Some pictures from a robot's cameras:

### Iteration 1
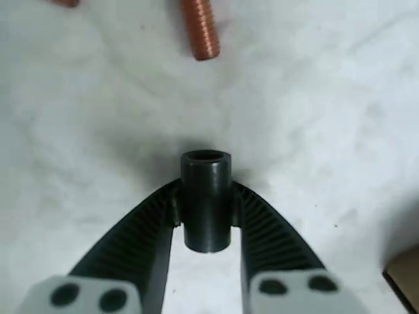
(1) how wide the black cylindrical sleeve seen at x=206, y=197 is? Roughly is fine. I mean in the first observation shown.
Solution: 2 cm

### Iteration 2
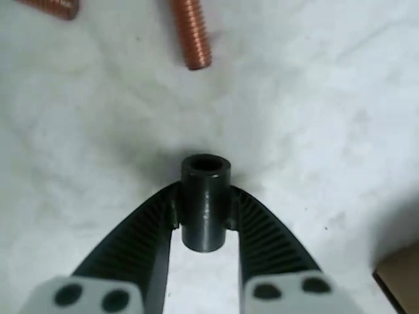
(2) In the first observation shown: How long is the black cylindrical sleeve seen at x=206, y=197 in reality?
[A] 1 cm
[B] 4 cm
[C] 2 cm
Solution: [B] 4 cm
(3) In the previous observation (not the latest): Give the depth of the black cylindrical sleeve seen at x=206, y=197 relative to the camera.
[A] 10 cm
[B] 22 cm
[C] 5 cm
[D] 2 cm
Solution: [A] 10 cm
